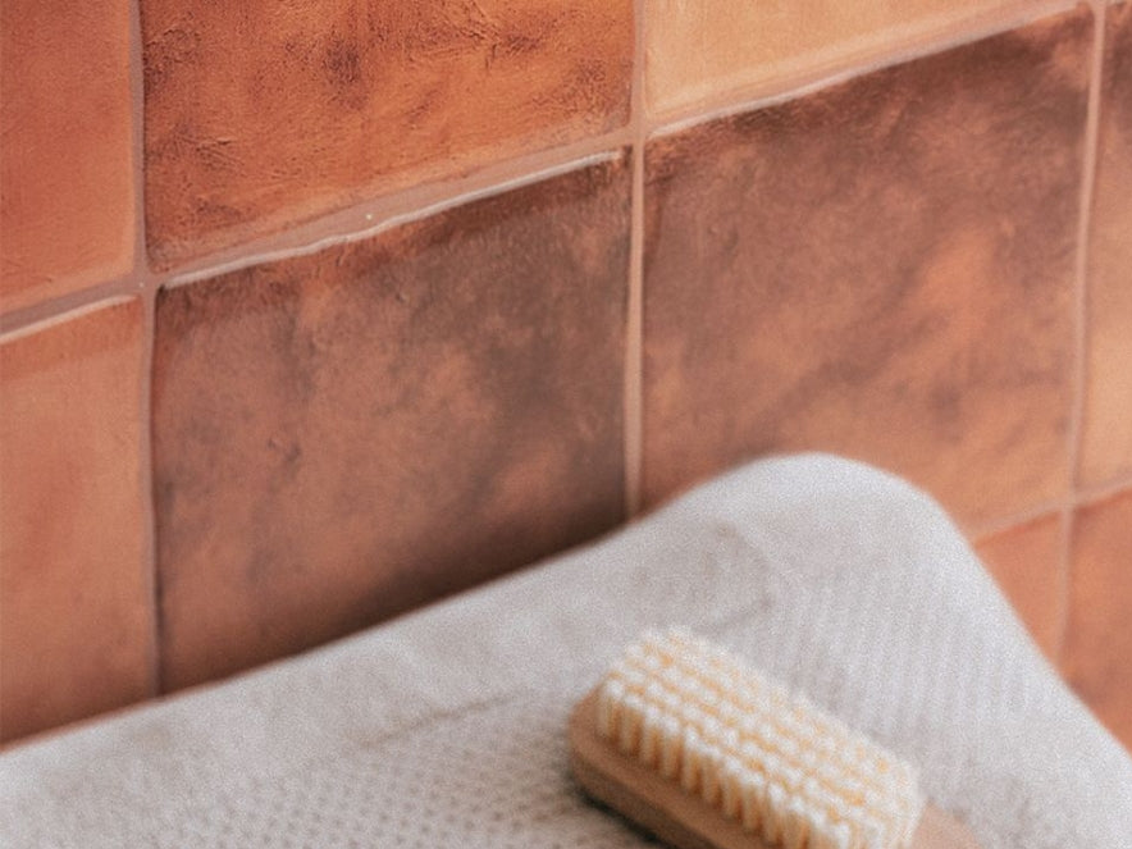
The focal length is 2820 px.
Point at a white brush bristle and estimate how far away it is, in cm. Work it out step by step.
Position in the image: (760, 754)
Edge pixels: (611, 670), (908, 841)
Apparent span = √((908 − 611)² + (841 − 670)²) = 343 px
Physical span ≈ 8.4 cm
Distance = focal length × physical span / apparent span = 2820 × 8.4 / 343 = 69.1 cm
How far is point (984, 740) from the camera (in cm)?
72.8
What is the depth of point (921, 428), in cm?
84.6
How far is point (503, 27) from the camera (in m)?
0.693
